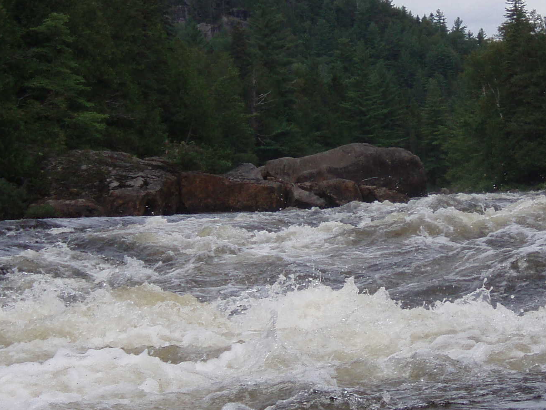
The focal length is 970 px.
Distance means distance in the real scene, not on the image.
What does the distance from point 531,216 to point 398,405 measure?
12.2 metres

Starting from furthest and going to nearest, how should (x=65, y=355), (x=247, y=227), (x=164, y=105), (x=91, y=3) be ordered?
(x=164, y=105) > (x=91, y=3) > (x=247, y=227) > (x=65, y=355)

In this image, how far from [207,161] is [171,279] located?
38537mm

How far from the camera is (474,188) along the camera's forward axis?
6570 cm

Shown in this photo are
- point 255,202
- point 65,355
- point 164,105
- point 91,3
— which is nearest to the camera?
point 65,355

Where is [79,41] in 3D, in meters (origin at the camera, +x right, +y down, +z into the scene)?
(-8.81, -7.46, 44.05)

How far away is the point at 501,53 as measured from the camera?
2475 inches

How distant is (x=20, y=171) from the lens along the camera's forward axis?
28.7 meters

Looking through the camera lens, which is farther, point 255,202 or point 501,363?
point 255,202

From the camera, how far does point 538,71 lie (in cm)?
6088

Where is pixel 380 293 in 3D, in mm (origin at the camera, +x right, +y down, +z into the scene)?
(1180, 963, 10730)

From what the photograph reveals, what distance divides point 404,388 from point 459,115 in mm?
66525

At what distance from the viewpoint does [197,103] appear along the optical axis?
59066mm

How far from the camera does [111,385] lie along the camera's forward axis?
749 cm

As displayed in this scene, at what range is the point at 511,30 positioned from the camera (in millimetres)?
62148

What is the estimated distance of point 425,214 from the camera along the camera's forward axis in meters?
18.3

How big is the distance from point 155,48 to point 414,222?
40344mm

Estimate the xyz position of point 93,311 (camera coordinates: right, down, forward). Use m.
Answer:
(-1.92, 1.13, 10.61)

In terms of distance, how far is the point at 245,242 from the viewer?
57.5 ft

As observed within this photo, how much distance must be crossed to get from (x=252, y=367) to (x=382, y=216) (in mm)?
12657

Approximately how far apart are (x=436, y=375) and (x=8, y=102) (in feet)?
77.3

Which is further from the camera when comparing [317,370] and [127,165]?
[127,165]
